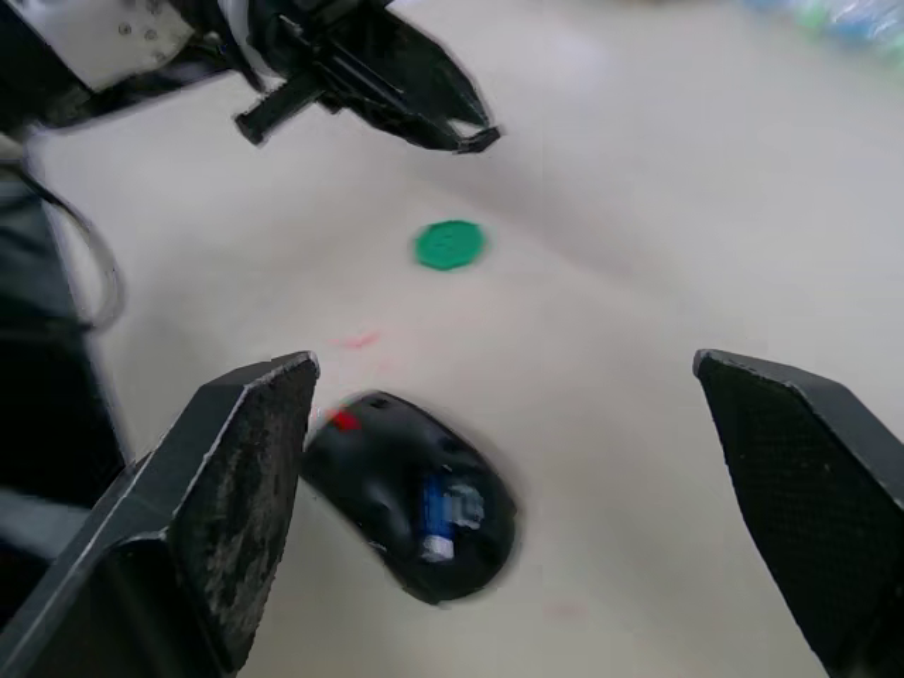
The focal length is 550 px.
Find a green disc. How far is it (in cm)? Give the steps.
Location: (447, 246)
Edge pixels: (415, 245), (483, 245)
Size in the image = 483 - 415 = 68 px
Real size ~ 4.5 cm
Distance from the camera = focal length * real size / size in the image = 550 * 4.5 / 68 = 36.4 cm
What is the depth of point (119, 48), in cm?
26.6
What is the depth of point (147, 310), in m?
0.363
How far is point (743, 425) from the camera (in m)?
0.087
